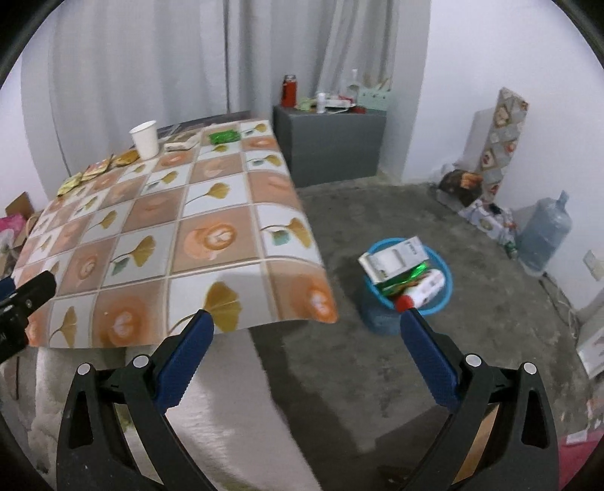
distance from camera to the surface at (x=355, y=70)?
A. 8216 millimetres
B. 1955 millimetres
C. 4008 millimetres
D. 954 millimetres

D.

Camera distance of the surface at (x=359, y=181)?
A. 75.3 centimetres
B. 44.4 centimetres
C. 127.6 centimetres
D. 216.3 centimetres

C.

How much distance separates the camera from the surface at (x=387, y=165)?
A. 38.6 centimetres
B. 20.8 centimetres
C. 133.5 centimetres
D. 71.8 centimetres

C.

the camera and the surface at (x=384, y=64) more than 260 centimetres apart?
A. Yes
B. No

B.

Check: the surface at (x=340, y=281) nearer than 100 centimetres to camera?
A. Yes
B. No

A.

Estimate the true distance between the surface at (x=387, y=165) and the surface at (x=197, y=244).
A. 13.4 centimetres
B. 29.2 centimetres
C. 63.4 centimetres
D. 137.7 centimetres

D.

